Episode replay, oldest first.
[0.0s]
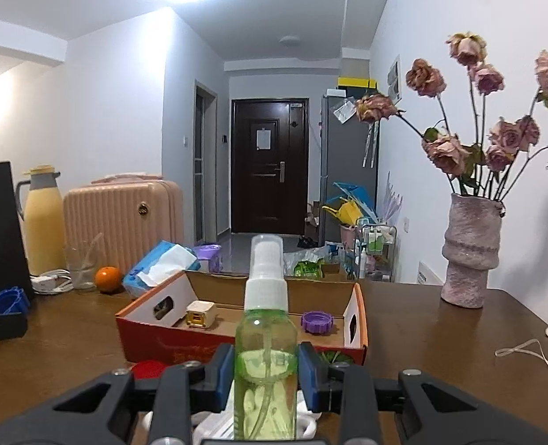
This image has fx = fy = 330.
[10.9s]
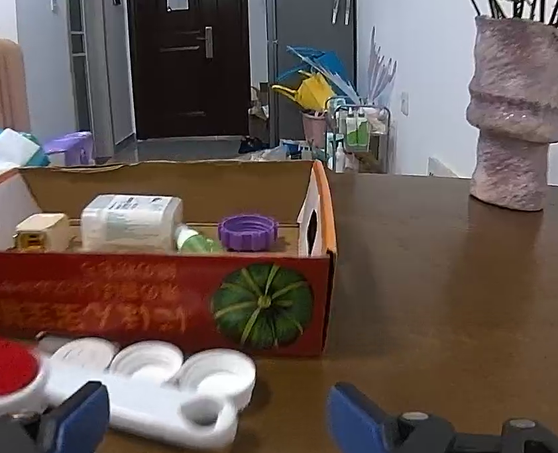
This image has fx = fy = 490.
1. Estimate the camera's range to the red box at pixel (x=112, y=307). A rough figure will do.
The camera is 1 foot from the red box at pixel (x=112, y=307).
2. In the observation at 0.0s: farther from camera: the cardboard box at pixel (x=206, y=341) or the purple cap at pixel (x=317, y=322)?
It's the purple cap.
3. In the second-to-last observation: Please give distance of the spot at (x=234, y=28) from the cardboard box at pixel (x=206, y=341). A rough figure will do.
Just about 13 feet.
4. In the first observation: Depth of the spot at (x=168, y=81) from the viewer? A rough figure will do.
The camera is 9 feet from the spot at (x=168, y=81).
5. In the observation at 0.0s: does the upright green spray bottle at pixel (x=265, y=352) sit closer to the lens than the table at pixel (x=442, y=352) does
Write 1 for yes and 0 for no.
1
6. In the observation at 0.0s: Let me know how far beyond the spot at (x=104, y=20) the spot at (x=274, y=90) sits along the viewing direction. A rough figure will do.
The spot at (x=274, y=90) sits 7 feet further back.
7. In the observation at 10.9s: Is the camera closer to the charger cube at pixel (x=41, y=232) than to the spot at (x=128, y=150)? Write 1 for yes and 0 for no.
1
